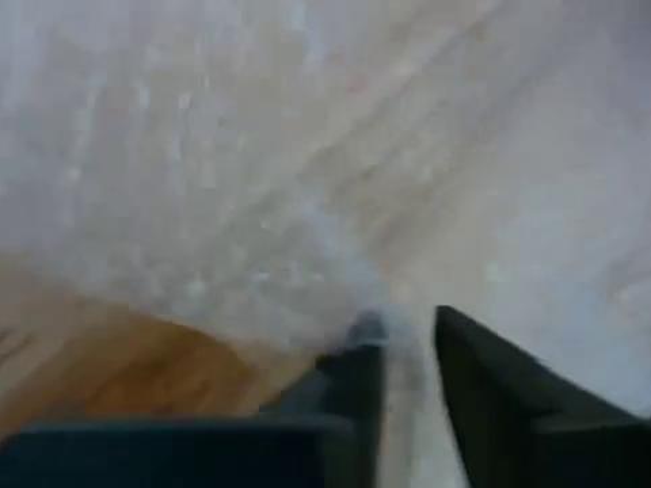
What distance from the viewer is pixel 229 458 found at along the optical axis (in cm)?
3.6

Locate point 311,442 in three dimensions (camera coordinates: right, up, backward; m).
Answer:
(-0.001, -0.016, -0.035)

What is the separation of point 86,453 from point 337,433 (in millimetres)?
20

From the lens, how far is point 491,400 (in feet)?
0.22

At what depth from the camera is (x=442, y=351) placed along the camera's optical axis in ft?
0.30

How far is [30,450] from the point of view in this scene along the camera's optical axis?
3.7 cm

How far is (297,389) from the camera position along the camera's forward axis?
6.5 centimetres

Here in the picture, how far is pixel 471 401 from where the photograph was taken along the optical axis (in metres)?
0.07

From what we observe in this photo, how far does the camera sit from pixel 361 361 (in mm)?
74

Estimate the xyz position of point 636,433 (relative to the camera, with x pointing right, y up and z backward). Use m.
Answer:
(0.027, -0.016, -0.035)

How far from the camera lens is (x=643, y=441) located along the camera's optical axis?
3.4 cm

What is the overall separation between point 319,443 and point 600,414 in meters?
0.04

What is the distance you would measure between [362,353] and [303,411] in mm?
22
